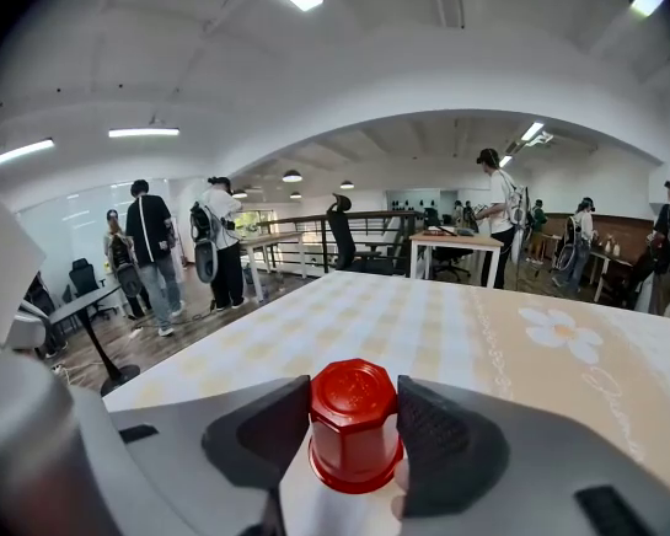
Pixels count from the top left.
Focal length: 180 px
**What's the depth to the spot at (492, 290)? Reply in plain English.**
The distance from the camera to the spot at (492, 290) is 34.7 cm.

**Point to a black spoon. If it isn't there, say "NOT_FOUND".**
NOT_FOUND

**distance the spot at (502, 202) and the red cup seen at (354, 424)
Reply in plain English. If it isn't there, say "NOT_FOUND".**
distance from the spot at (502, 202) to the red cup seen at (354, 424) is roughly 217.1 cm

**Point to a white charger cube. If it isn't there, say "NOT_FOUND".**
NOT_FOUND

